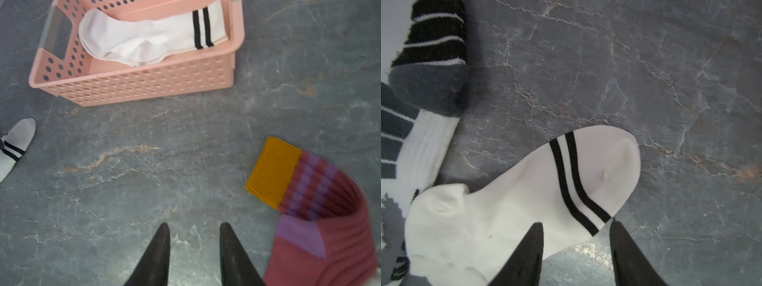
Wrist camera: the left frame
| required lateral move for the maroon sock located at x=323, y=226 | Right |
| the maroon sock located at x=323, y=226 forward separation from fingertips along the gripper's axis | 51 millimeters |
